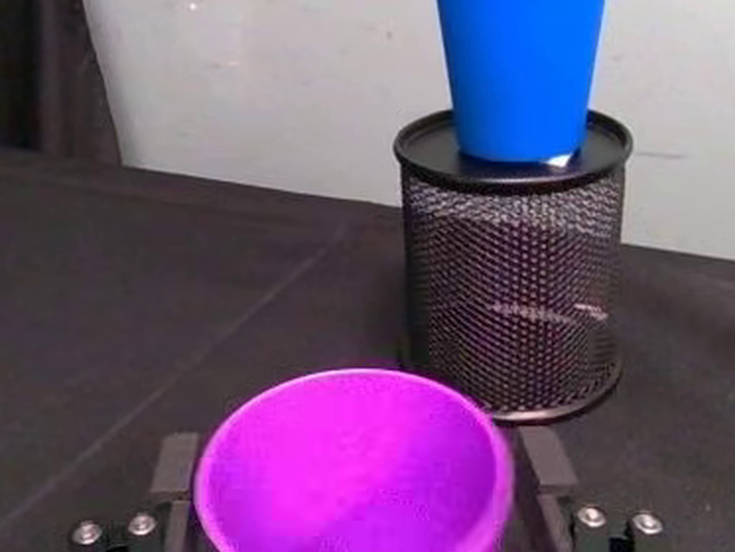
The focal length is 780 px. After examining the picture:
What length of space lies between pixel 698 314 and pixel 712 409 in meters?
0.065

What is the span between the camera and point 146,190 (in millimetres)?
531

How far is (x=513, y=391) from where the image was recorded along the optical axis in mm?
290

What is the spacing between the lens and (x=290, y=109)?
82.3 centimetres

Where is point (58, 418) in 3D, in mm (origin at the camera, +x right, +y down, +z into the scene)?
(-125, 58, 310)

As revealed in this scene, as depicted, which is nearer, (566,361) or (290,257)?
(566,361)

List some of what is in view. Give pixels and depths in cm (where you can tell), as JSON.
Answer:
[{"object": "purple cup", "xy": [353, 489], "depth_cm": 17.2}, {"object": "blue cup", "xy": [521, 28], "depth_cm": 24.1}, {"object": "black wire-mesh pen pot", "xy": [511, 267]}]

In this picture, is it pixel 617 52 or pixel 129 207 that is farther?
pixel 617 52

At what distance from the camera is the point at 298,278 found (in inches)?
15.94

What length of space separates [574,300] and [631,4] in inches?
16.56

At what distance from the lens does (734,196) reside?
63.8 centimetres

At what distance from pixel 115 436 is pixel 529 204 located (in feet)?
0.582

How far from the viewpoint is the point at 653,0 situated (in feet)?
1.961

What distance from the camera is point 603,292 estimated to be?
0.939 ft

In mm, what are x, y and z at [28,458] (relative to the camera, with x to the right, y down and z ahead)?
(-128, 69, 290)

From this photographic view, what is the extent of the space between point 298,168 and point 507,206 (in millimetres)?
622

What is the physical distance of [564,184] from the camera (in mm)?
251

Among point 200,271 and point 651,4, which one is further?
point 651,4
